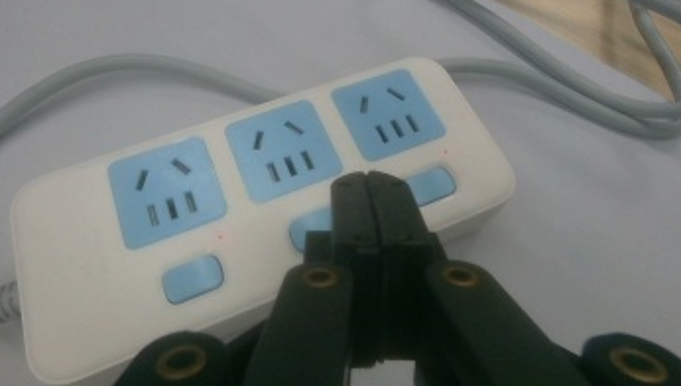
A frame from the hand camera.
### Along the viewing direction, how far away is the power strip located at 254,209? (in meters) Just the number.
0.144

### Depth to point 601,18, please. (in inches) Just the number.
10.6

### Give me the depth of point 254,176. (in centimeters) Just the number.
14.9

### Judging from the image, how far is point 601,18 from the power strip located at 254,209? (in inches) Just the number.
10.1

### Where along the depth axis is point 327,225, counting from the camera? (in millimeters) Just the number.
143

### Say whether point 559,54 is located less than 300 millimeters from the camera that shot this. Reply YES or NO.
YES

